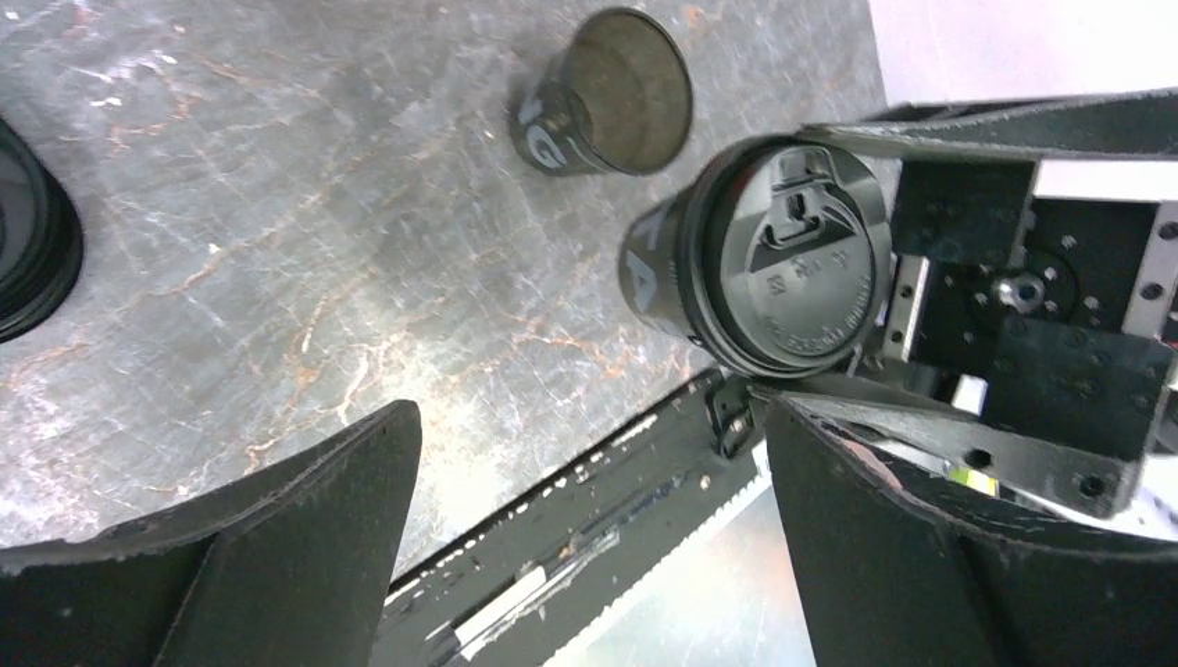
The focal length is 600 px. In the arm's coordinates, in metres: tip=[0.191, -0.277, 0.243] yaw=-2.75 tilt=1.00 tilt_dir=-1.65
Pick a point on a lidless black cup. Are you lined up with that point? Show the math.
Lidless black cup: pixel (603, 111)
Where the gripper would land if it went straight down: (355, 358)
Offset right in the image ≈ 0.155 m
Offset up in the image ≈ 0.160 m
Image right, in the arm's axes = (cos(yaw), sin(yaw)) = (cos(-2.75), sin(-2.75)) = (-0.924, -0.382)
Image up, in the arm's axes = (-sin(yaw), cos(yaw)) = (0.382, -0.924)
Move = offset right × image right + offset up × image up = 0.155 × (-0.924, -0.382) + 0.160 × (0.382, -0.924) = (-0.082, -0.207) m
Target = tip + move = (0.191, -0.277) + (-0.082, -0.207) = (0.109, -0.484) m
Distance to move = √((-0.082)² + (-0.207)²) = 0.223 m
Lined up (within 0.02 m)? 0.223 ≥ 0.02, so no
